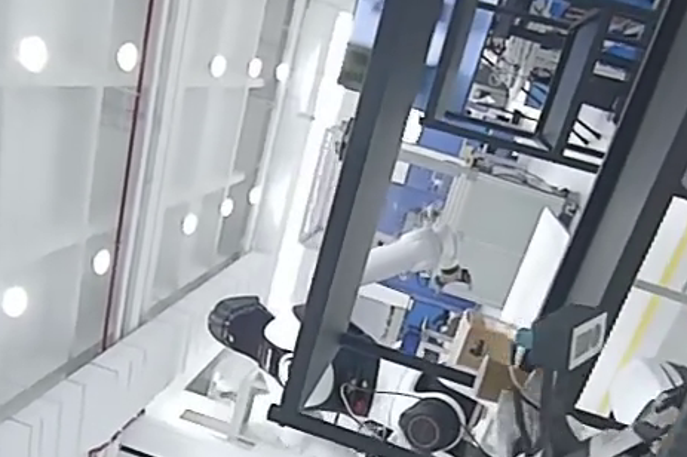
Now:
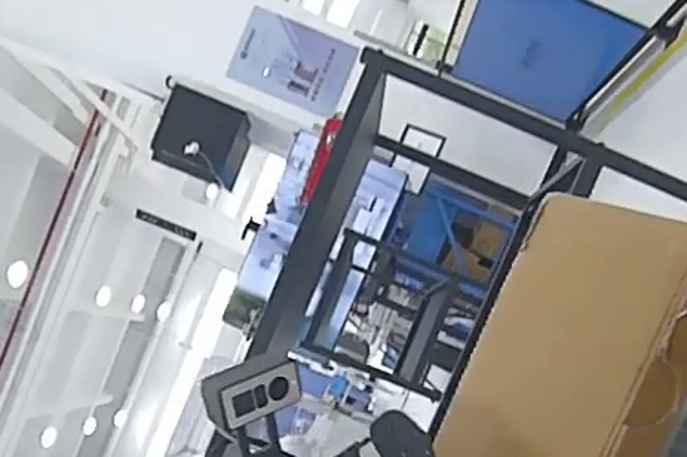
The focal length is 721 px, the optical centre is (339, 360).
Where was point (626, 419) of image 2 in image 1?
out of view
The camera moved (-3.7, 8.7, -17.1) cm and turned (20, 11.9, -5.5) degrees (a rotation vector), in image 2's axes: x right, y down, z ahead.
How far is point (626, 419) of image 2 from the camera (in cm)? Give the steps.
In image 1: out of view, so can't triangulate
Depth by eye: about 47.8 cm
